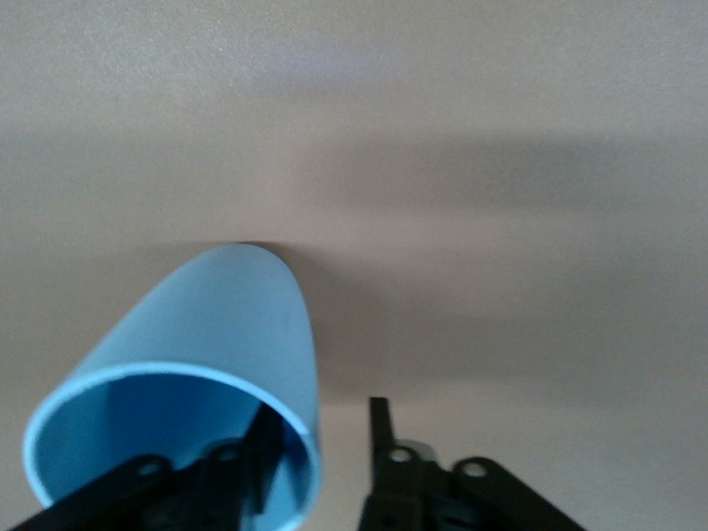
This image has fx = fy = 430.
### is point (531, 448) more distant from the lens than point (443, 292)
Yes.

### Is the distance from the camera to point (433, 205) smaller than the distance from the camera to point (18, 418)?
Yes.

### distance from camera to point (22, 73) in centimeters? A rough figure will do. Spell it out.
Seventeen centimetres.

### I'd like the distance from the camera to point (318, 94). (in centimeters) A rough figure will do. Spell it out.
Eighteen centimetres.

